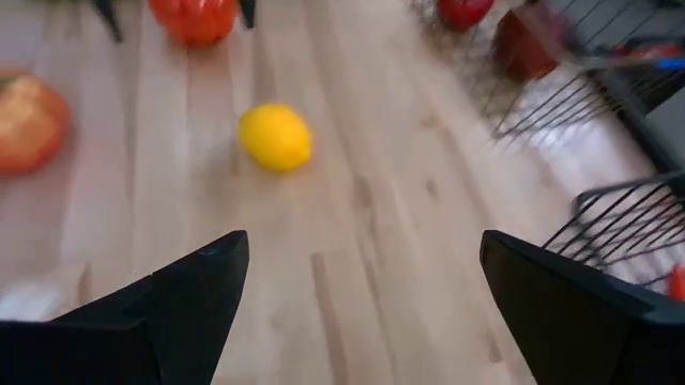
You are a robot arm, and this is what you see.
From the camera's view, which side of the yellow lemon, right or left, is nearer to the gripper?
right
In the camera image, which way does the gripper travel when it goes straight from the tomato @ x=34, y=108 over to the yellow lemon: left or right?
right
Of the two upright gridlines in a rule-of-thirds overlay, which one, left or right, is more distant from the tomato @ x=34, y=108?
right
